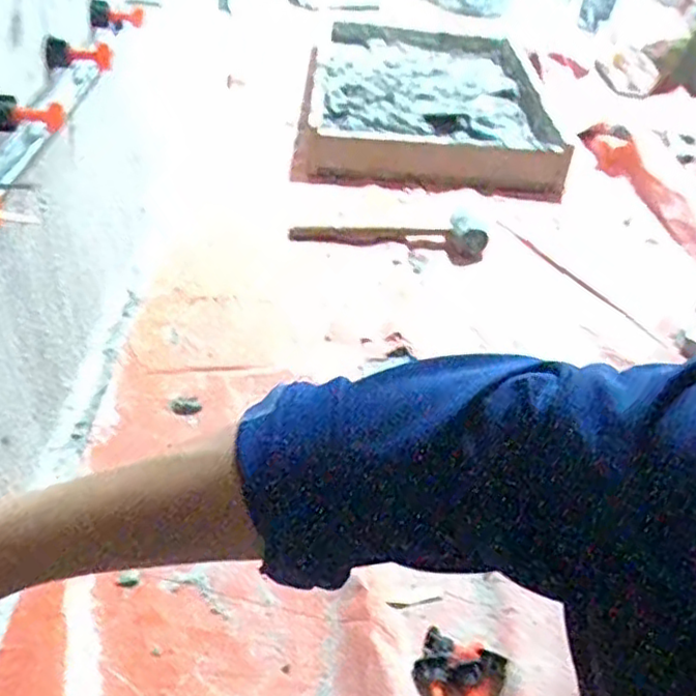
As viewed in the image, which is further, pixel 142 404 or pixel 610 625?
pixel 142 404

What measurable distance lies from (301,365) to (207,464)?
0.671 m

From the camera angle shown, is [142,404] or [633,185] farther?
[633,185]

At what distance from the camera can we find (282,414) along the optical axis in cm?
30.6

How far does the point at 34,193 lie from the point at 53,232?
0.197 ft

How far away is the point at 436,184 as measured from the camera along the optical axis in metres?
1.391

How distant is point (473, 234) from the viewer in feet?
4.001

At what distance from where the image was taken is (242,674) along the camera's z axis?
0.642 metres

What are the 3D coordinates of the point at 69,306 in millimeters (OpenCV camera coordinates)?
(-335, -51, 851)

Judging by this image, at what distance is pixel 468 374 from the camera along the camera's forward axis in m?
0.312

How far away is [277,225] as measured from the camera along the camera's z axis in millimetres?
1268

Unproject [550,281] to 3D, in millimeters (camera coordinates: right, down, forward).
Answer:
(342, -113, 1192)

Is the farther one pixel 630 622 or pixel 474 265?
pixel 474 265

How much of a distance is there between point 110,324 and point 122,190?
0.769ft

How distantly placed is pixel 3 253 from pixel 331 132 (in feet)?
2.838

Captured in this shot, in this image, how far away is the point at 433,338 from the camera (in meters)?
1.180

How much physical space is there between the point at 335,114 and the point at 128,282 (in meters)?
0.635

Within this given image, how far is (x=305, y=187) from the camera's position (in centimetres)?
138.5

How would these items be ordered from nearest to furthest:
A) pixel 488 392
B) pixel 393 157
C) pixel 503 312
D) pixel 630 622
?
1. pixel 488 392
2. pixel 630 622
3. pixel 503 312
4. pixel 393 157

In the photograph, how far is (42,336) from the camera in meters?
0.775

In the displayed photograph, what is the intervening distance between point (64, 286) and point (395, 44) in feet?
4.759

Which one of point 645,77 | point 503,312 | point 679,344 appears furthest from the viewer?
point 645,77

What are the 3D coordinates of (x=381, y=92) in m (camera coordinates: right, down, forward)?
(0.075, -0.569, 1.573)
